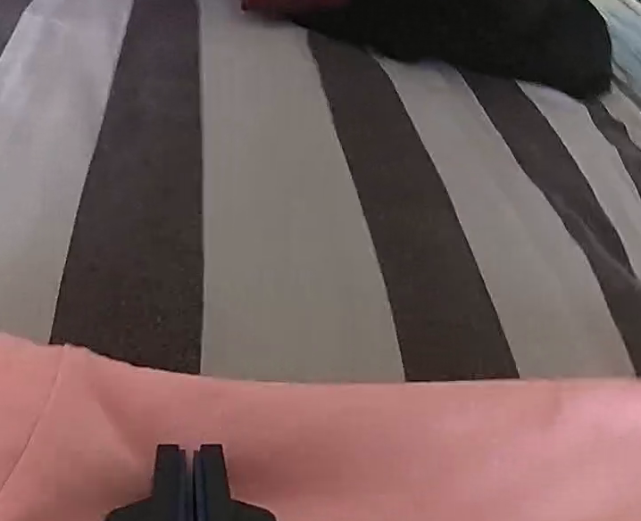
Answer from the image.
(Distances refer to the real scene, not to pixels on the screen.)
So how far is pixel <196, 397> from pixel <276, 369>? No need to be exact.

1 inch or so.

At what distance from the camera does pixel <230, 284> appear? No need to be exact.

The camera is 6 inches from pixel <230, 284>.

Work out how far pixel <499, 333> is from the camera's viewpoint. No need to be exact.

7 inches.

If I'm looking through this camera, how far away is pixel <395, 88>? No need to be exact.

The camera is 11 inches from pixel <395, 88>.

